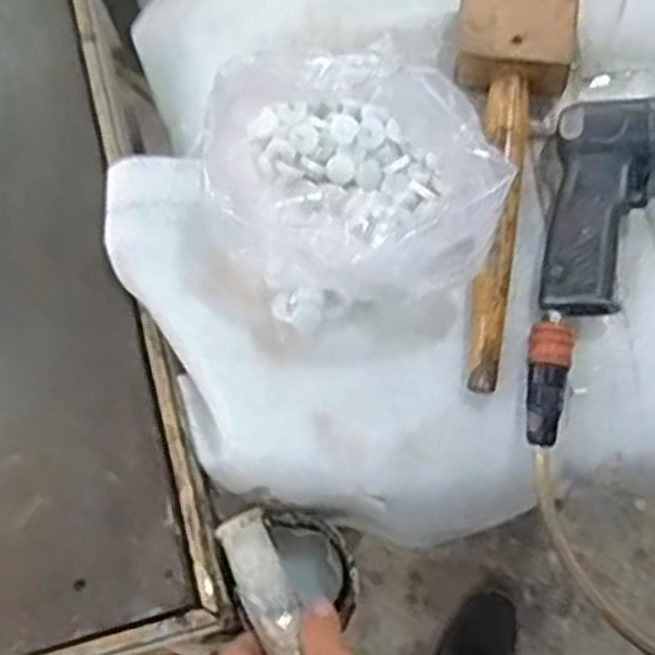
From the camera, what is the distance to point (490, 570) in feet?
4.039

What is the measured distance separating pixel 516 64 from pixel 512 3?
41 millimetres

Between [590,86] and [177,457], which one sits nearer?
[177,457]

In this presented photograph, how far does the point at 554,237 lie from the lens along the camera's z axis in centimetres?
58.9

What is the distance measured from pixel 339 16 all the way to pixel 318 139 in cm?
12.6

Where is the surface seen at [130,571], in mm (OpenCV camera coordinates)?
(-116, 144, 554)

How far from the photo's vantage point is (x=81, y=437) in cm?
58.5

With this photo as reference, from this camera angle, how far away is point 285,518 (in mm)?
604

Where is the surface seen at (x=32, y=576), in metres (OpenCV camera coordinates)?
(-0.174, 0.146, 0.556)

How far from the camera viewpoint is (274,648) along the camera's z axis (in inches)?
21.83

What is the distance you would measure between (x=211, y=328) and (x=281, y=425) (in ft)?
0.246

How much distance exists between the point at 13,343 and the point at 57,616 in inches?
6.78

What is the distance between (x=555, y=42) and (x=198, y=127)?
25.5 cm

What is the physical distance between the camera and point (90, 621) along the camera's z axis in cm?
54.4

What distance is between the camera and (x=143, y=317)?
1.965 feet

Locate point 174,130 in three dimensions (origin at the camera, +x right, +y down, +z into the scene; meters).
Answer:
(-0.113, -0.146, 0.679)

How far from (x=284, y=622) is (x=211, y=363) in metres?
0.161

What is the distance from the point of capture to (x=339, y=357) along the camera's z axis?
0.593 meters

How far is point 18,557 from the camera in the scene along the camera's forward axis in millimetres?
560
